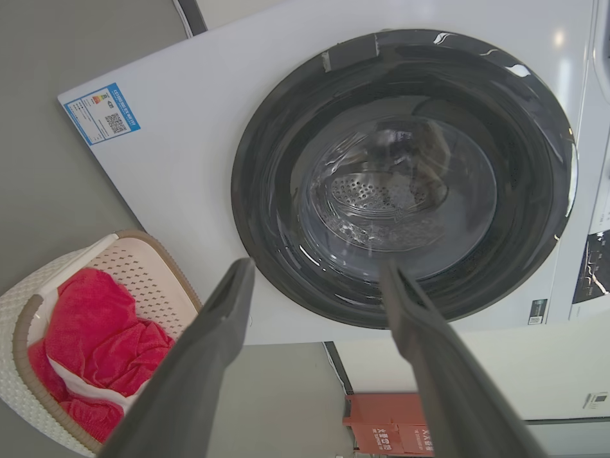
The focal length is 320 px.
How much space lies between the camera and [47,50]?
487 millimetres

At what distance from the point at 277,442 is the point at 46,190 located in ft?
2.95

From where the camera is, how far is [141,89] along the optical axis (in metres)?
0.44

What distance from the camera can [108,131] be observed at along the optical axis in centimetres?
49.0

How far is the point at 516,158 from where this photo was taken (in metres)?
0.38

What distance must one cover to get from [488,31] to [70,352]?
648 mm

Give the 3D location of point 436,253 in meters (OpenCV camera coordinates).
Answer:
(0.224, 0.041, 0.526)

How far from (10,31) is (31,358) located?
1.513 feet

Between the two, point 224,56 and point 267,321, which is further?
point 267,321

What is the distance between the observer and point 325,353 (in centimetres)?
141.9

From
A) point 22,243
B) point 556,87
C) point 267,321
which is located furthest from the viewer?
point 267,321

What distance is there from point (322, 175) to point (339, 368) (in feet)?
4.29

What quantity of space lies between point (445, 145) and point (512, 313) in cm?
34.7

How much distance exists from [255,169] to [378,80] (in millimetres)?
205

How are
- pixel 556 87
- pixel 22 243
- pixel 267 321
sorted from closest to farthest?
pixel 556 87, pixel 22 243, pixel 267 321

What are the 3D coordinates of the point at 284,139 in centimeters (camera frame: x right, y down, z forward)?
(-2.8, -12.2, 42.6)

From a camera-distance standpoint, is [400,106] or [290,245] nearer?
[400,106]

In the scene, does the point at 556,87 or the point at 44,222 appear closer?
the point at 556,87

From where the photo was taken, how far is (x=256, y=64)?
15.37 inches

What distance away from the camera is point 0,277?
0.40 metres

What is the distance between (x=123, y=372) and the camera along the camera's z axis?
46.0 centimetres

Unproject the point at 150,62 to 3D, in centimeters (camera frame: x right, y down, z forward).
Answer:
(-20.6, -22.2, 41.6)

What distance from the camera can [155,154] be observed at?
0.50 metres
